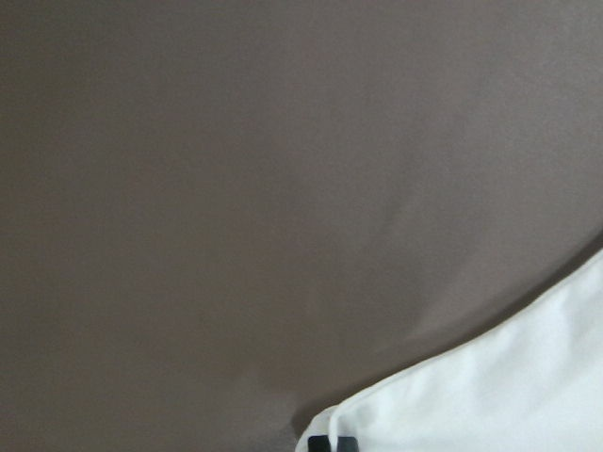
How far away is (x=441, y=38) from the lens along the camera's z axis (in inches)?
6.29

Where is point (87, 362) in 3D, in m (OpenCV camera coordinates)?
(-0.076, 0.047, 0.154)

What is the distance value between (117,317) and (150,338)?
0.045 feet

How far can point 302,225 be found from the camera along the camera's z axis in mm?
159

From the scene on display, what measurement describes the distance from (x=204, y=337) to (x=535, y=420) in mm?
128

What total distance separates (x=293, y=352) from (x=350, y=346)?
0.021 m

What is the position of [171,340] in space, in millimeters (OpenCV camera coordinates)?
(-47, 40, 156)

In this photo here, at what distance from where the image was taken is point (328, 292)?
6.30 inches

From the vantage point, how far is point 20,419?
0.503ft

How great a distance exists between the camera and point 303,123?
157mm

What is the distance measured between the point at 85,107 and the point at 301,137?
76 millimetres

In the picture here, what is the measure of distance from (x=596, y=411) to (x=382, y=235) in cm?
10.8

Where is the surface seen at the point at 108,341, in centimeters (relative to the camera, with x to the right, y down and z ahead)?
(-6.8, 4.0, 15.5)

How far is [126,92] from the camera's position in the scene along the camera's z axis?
6.00 inches

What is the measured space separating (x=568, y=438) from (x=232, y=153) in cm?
16.7

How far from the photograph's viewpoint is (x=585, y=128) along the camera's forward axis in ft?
0.538

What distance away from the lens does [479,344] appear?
163 mm

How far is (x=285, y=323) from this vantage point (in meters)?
0.159
